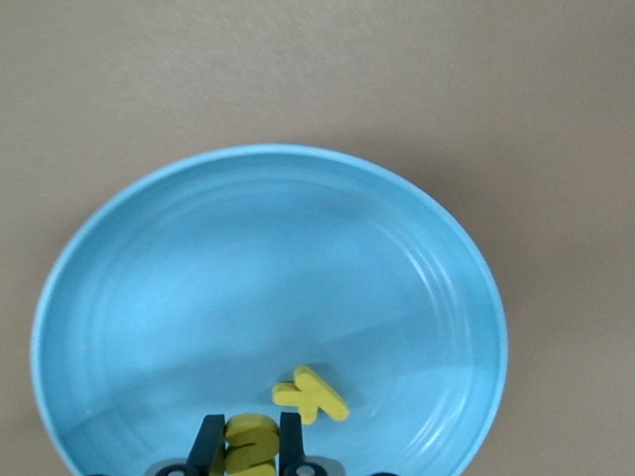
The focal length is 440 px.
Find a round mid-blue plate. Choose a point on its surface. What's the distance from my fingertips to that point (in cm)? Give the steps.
Where the fingertips would meet: at (250, 439), depth ≈ 16.4 cm
Round mid-blue plate: at (140, 281), depth ≈ 18.7 cm
Ahead = object depth - fingertip depth = 18.7 - 16.4 = 2.3 cm
Right of the fingertips ≈ -4.9 cm
Down from the fingertips ≈ -5.9 cm
Straight-line distance = sqrt(ahead^2 + right^2 + down^2) = sqrt(2.3^2 + (-4.9)^2 + (-5.9)^2) = 8.0 cm
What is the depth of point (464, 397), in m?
0.197
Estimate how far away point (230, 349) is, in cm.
19.9
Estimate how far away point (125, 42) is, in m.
0.162
